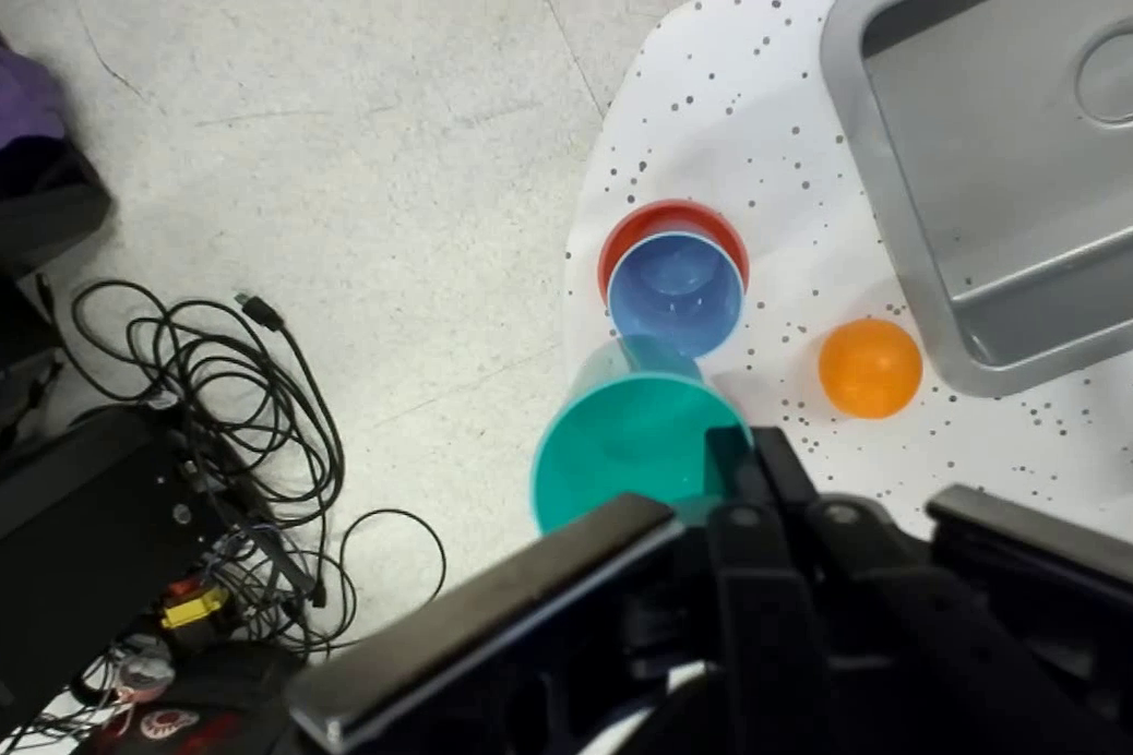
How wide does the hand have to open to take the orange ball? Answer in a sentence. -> Width-wise, the orange ball comes in at 1.6 inches.
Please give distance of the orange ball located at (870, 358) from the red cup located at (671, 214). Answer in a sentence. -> The Euclidean distance from the orange ball located at (870, 358) to the red cup located at (671, 214) measures 4.0 inches.
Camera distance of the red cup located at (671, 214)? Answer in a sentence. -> In this image, the depth of the red cup located at (671, 214) is roughly 11.8 inches.
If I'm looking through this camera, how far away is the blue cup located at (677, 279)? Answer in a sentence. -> The z-distance from the camera to the blue cup located at (677, 279) is 12.1 inches.
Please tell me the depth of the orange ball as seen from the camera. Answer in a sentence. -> The distance between the lens and the orange ball is 12.8 inches.
